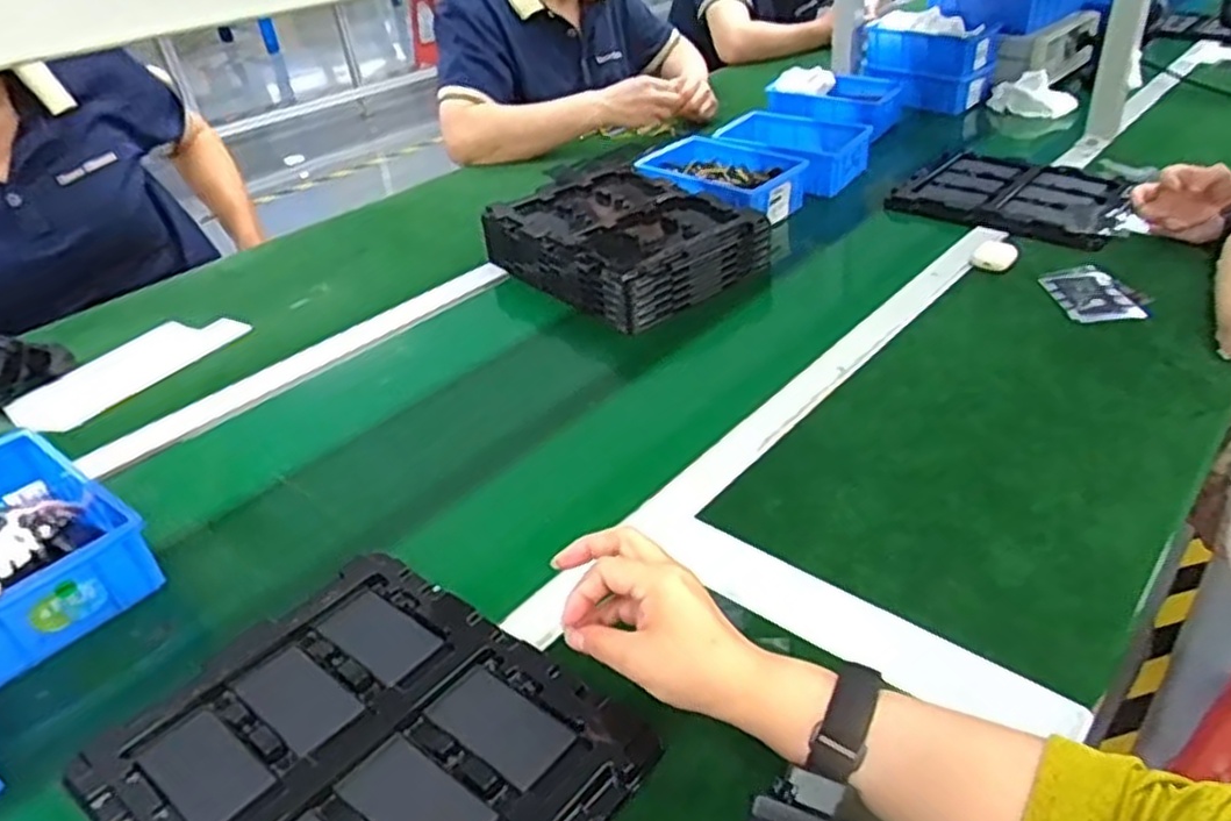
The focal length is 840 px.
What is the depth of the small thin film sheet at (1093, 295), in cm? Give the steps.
Edge pixels: (1038, 281), (1148, 316)
True size ≈ 12.5 cm
Size in the image = √((1148 − 1038)² + (316 − 281)²) = 115 px
Distance from the camera = focal length × true size ÷ size in the image = 840 × 12.5 ÷ 115 = 91.3 cm
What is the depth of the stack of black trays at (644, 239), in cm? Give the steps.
Edge pixels: (495, 204), (731, 287)
True size ≈ 29.7 cm
Size in the image = √((731 − 495)² + (287 − 204)²) = 250 px
Distance from the camera = focal length × true size ÷ size in the image = 840 × 29.7 ÷ 250 = 99.8 cm
